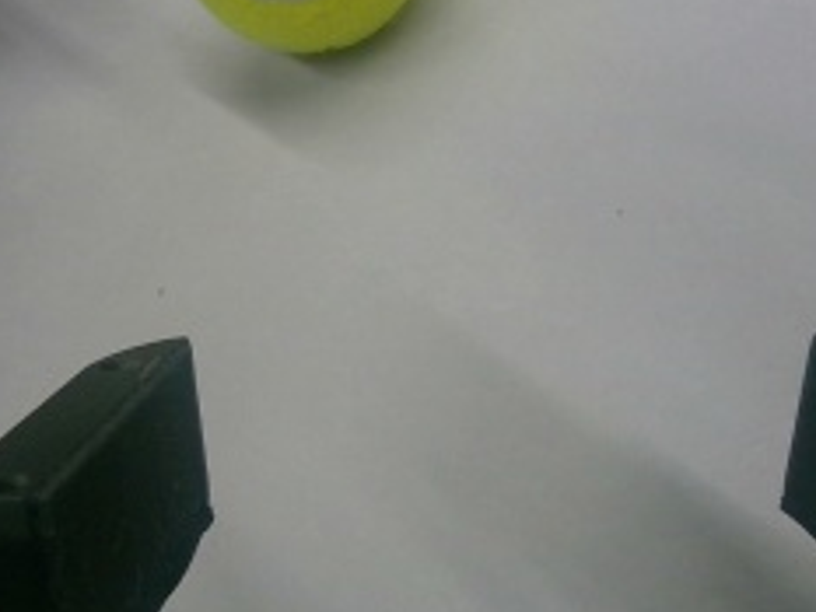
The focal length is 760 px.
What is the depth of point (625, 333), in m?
0.149
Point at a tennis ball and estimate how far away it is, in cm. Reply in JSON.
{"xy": [302, 15], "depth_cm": 17.8}
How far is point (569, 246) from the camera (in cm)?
16.2
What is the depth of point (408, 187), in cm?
18.3
